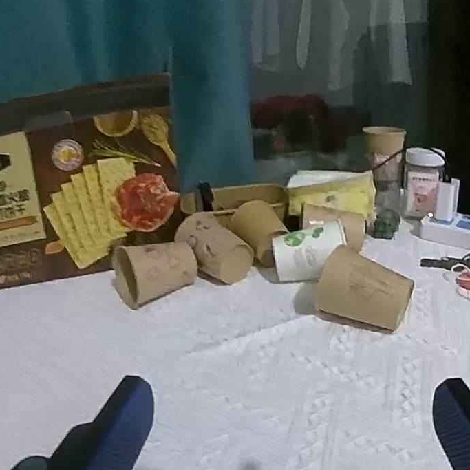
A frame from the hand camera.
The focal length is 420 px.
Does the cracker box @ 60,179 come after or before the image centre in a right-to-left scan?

After

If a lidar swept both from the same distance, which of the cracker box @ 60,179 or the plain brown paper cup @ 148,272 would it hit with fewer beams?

The plain brown paper cup

